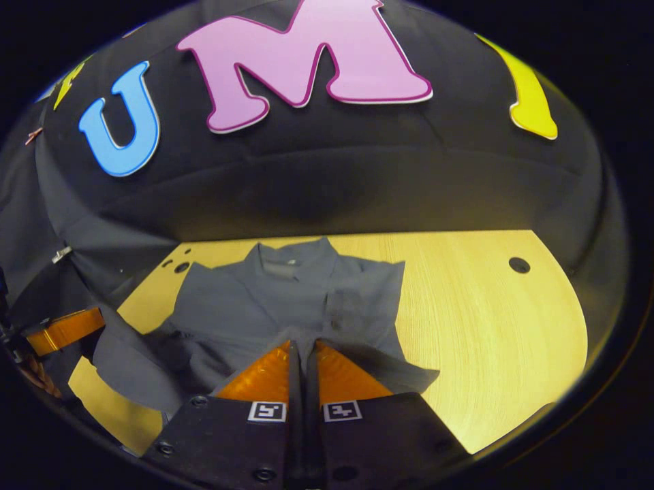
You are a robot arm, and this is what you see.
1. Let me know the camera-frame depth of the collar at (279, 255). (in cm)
48.8 centimetres
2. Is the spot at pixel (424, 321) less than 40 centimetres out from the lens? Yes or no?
yes
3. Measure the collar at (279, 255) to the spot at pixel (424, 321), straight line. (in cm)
34.0 centimetres
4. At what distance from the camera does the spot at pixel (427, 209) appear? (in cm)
41.5 centimetres
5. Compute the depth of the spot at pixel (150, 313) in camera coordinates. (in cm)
37.0 centimetres
